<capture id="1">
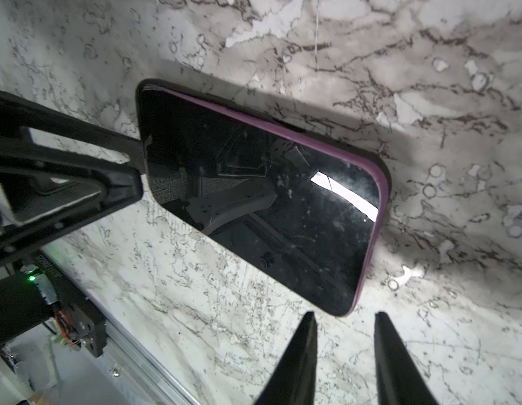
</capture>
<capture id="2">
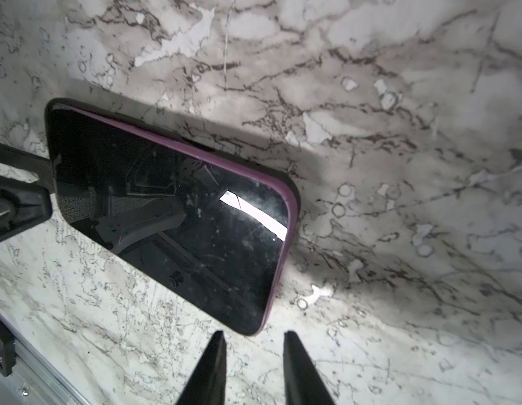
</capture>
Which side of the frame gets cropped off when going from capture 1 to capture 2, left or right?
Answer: left
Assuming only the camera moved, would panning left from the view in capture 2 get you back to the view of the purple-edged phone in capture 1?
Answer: yes
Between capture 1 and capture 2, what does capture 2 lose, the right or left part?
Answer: left
